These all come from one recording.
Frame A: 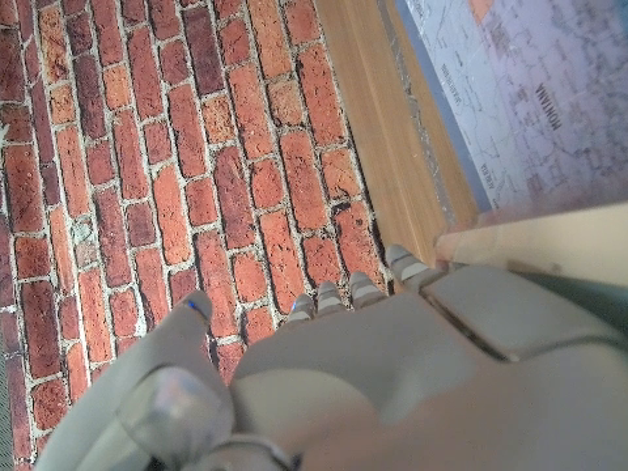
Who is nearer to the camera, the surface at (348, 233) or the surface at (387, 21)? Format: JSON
{"estimate": "surface at (387, 21)"}
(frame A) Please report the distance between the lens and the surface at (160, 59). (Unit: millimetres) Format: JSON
{"estimate_mm": 588}
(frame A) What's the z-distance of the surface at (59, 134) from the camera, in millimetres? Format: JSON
{"estimate_mm": 588}
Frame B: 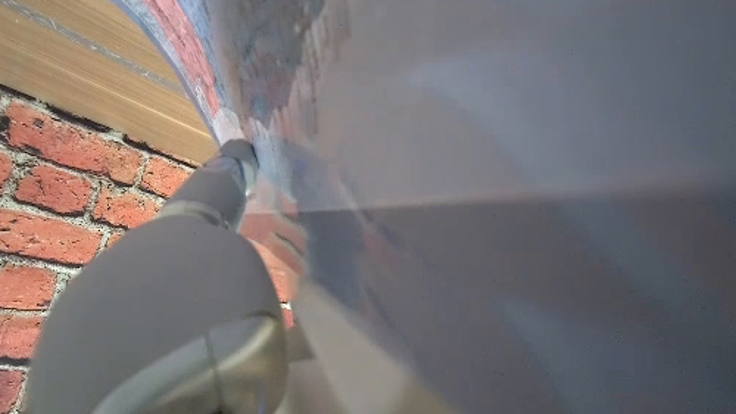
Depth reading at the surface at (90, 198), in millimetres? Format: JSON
{"estimate_mm": 466}
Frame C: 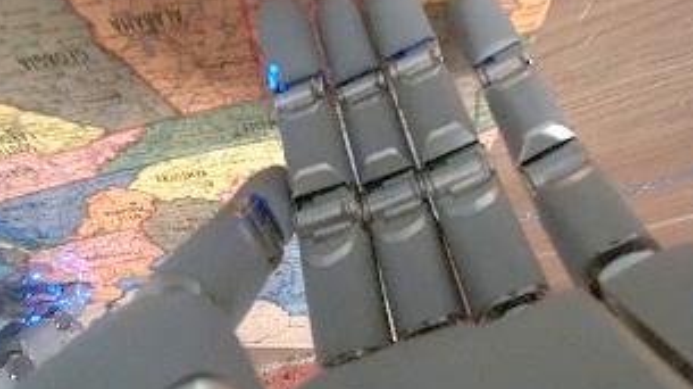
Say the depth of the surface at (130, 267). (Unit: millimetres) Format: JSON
{"estimate_mm": 292}
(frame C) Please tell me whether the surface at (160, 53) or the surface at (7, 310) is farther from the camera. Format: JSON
{"estimate": "surface at (7, 310)"}
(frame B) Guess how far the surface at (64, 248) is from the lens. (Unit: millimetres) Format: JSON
{"estimate_mm": 438}
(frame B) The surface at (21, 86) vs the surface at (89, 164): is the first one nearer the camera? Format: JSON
{"estimate": true}
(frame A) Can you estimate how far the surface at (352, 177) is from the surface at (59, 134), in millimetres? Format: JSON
{"estimate_mm": 640}
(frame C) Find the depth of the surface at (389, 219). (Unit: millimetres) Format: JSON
{"estimate_mm": 107}
